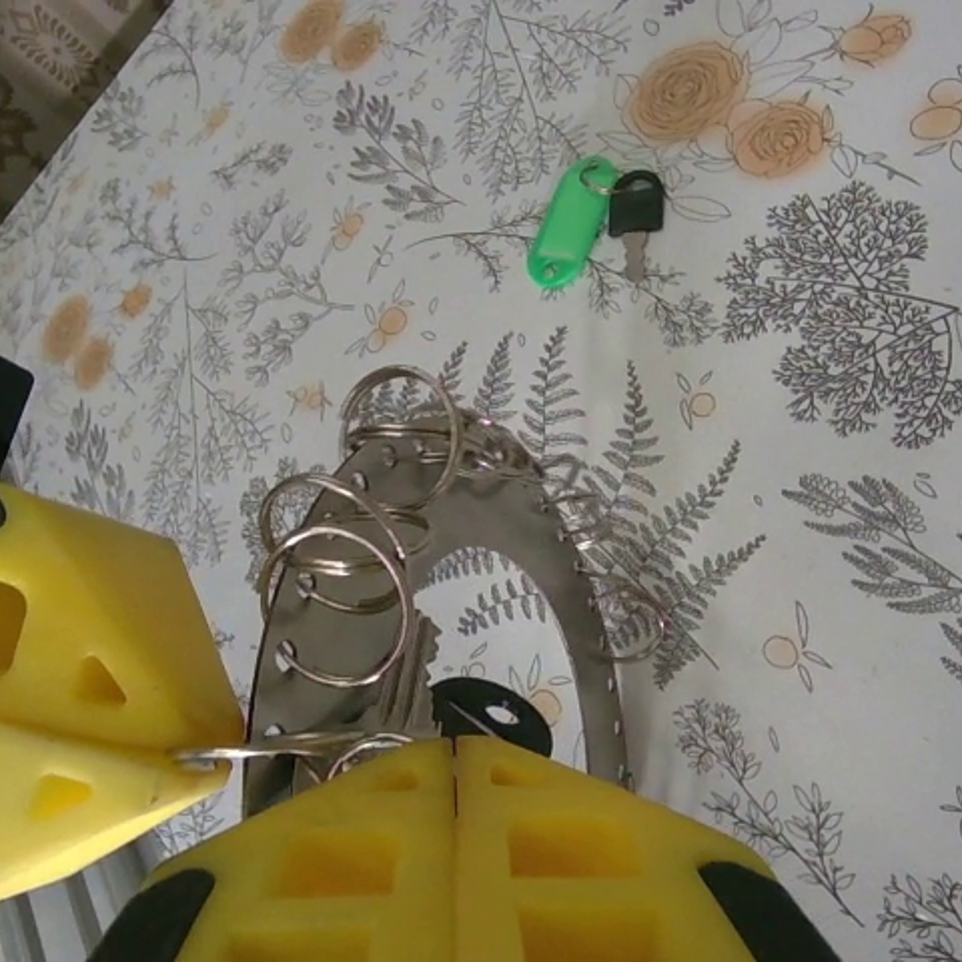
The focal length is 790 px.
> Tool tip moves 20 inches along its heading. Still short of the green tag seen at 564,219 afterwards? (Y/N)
N
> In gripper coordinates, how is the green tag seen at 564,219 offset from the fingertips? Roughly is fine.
Go 0.04 meters right, 0.04 meters up and 0.21 meters forward.
